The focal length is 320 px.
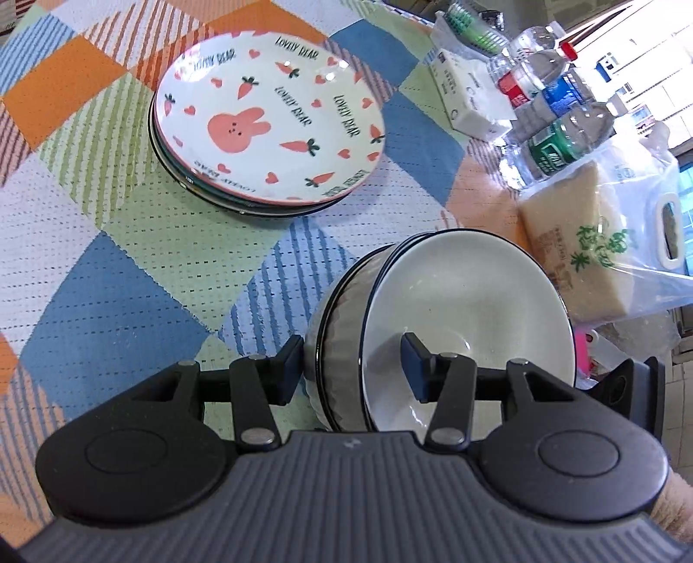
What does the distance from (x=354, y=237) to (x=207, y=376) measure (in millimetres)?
215

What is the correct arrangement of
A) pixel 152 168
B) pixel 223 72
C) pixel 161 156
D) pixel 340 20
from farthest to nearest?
pixel 340 20
pixel 223 72
pixel 152 168
pixel 161 156

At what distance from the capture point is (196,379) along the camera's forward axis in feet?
0.269

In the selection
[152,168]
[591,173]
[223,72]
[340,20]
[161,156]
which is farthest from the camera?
[340,20]

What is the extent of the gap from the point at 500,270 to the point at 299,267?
153 mm

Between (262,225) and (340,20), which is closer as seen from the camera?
(262,225)

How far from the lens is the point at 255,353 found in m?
0.223

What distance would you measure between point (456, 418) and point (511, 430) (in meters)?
0.014

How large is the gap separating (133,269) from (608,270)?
0.466 m

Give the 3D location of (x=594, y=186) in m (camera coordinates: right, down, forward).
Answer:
(0.296, -0.100, 0.301)

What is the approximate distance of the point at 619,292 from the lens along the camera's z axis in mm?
291

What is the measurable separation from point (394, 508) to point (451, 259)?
14.7 centimetres

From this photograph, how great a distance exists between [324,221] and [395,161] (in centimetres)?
12.0

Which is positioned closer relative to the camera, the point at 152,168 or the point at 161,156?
the point at 161,156

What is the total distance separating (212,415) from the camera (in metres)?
0.195

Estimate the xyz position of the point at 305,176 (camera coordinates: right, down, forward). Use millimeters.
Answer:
(-37, -75, 254)

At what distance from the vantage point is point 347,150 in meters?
0.275

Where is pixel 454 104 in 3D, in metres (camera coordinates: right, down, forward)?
(0.145, -0.229, 0.394)

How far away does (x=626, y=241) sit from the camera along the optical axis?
11.35 inches

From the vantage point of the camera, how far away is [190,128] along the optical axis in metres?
0.213

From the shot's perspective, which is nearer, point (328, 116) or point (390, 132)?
point (328, 116)

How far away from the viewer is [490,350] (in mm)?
169

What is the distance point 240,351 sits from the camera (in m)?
0.219
